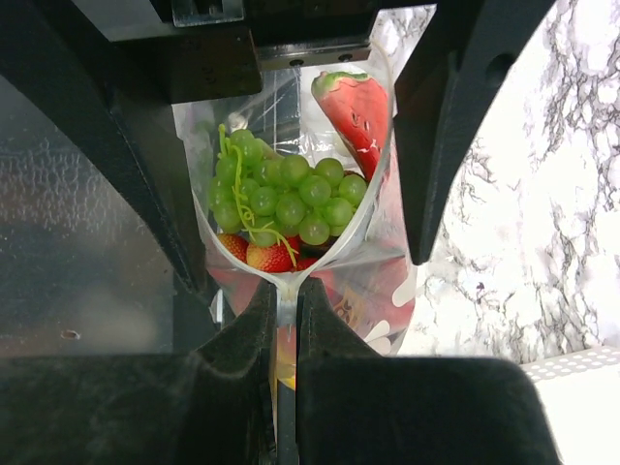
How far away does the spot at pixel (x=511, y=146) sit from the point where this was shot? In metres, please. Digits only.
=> 0.440
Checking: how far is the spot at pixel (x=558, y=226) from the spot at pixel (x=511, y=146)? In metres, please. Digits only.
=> 0.106
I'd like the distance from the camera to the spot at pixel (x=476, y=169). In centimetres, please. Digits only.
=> 44.2
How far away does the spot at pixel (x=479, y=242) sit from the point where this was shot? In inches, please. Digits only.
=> 17.2
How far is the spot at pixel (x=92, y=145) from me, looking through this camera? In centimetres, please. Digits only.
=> 10.4
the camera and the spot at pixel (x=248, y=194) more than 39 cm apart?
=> No
